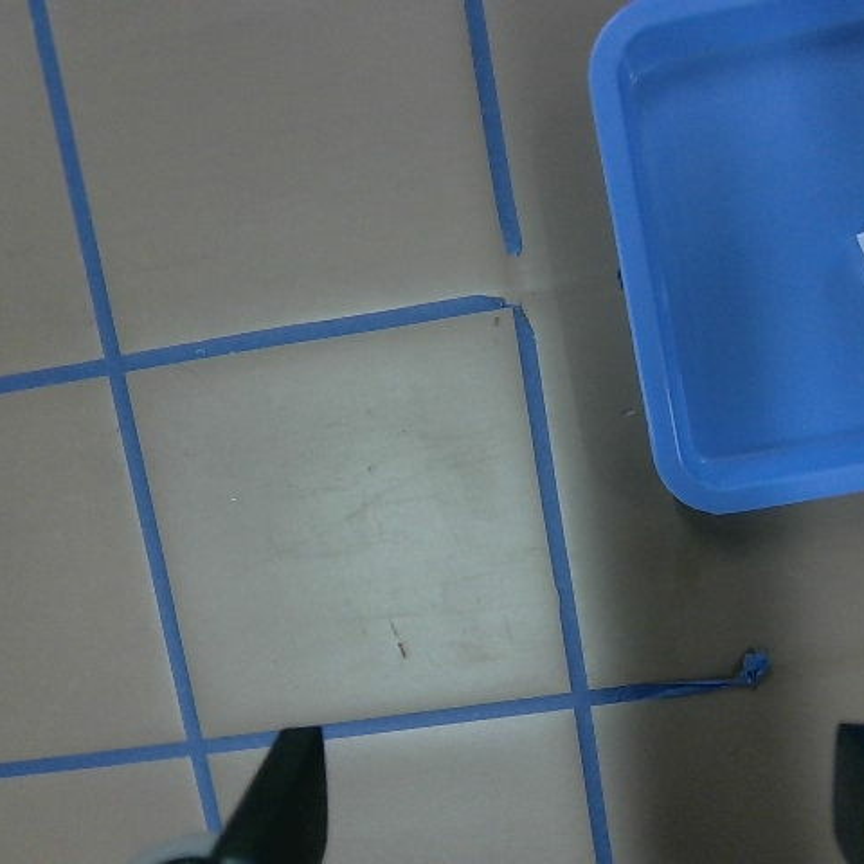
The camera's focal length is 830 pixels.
how far to the blue tray near (769, 130) from gripper tips in each direction
Give it in meters. Roughly is fine.
=> 0.12 m to the right, 0.19 m up, 0.31 m forward
